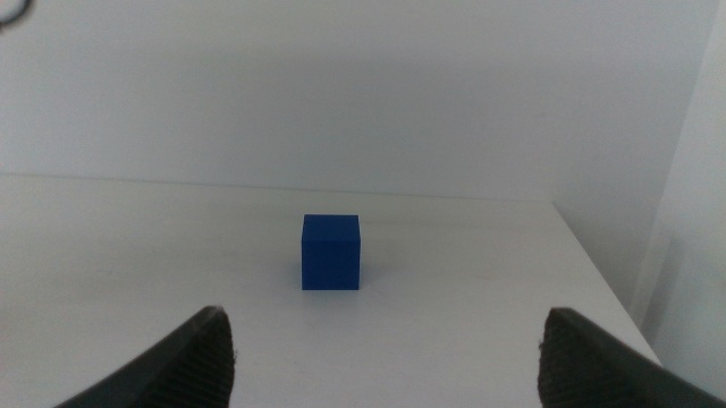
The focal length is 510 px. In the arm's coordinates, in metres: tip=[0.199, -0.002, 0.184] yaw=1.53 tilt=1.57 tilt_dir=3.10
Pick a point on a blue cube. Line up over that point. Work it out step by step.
Blue cube: pixel (331, 231)
Going straight down, the gripper lands: below the image
Offset right in the image: about -0.032 m
Offset up in the image: about 0.310 m
Image right, in the arm's axes = (cos(yaw), sin(yaw)) = (cos(1.53), sin(1.53)) = (0.041, 0.999)
Image up, in the arm's axes = (-sin(yaw), cos(yaw)) = (-0.999, 0.041)
Move = offset right * image right + offset up * image up = -0.032 * (0.041, 0.999) + 0.310 * (-0.999, 0.041) = (-0.311, -0.019) m
New position = tip + move = (0.199, -0.002) + (-0.311, -0.019) = (-0.112, -0.021) m
Distance to move = sqrt((-0.311)^2 + (-0.019)^2) = 0.312 m
Already lined up (within 0.02 m)? 0.312 >= 0.02, so no
